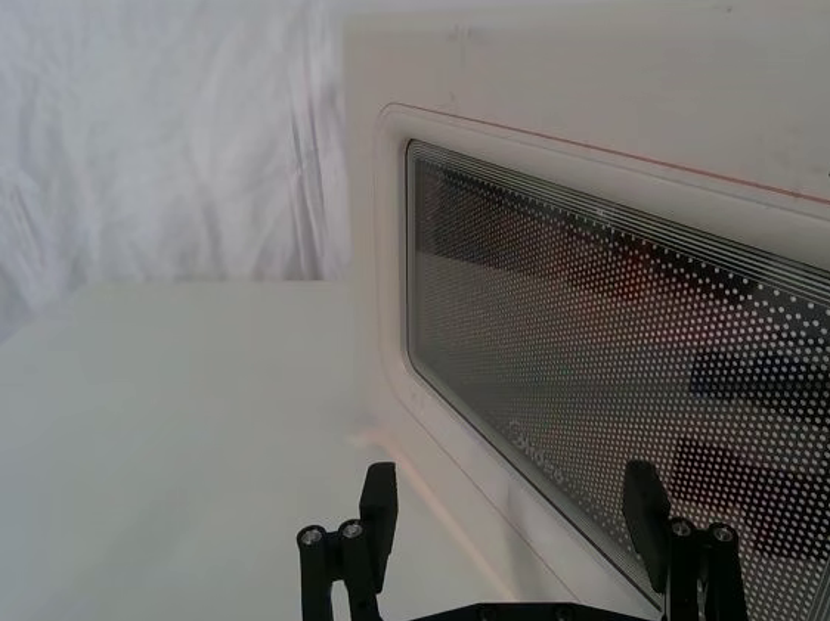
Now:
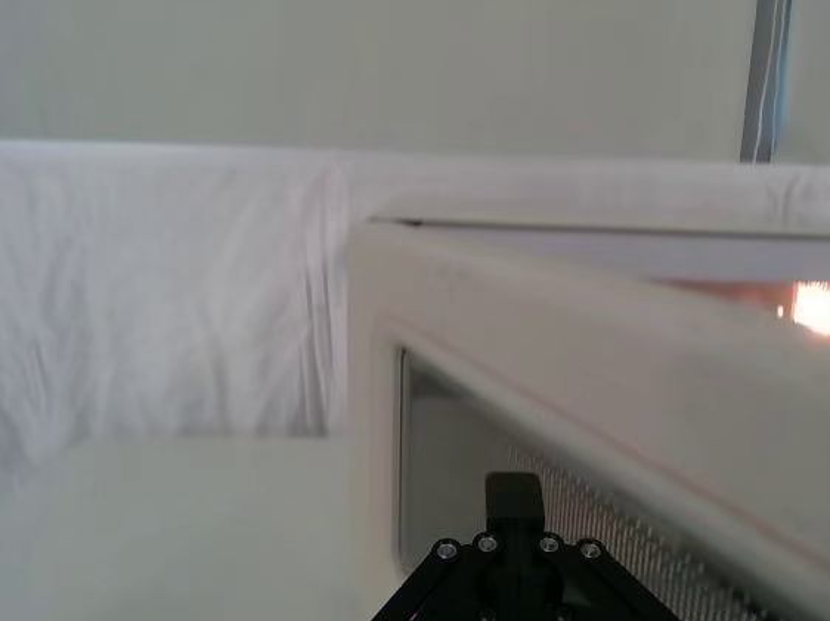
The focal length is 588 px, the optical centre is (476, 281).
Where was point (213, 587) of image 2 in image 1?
[229, 400]
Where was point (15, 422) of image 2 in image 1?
[10, 273]
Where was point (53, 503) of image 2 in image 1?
[64, 336]
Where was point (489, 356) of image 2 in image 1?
[504, 116]
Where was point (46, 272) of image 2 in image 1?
[17, 116]
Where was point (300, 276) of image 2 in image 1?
[287, 120]
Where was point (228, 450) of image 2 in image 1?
[227, 291]
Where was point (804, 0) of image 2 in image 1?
out of view
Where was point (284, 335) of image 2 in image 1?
[274, 182]
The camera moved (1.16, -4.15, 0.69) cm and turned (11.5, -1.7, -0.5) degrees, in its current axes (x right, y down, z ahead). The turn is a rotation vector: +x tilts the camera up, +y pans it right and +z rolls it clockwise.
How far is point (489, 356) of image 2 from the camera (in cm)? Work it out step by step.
Match in image 1: (504, 116)
Lens distortion: small
Corrected for the turn = (504, 116) rotated by (-11.5, 1.7, 0.5) degrees = (521, 238)
Parallax in y = 238 - 356 = -118 px
Pixels from centre = 238 - 281 = -43 px
Depth = (focal length * move down - pixels from centre * move ahead) / parallax = (588 * (-4.15) - (-43) * 0.69) / (-118) = (-2440.2 - (-29.67)) / (-118) = -2410.53 / (-118) = 20.4 cm
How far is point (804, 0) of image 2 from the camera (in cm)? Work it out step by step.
Match in image 1: out of view, so can't triangulate
Depth: about 86.1 cm
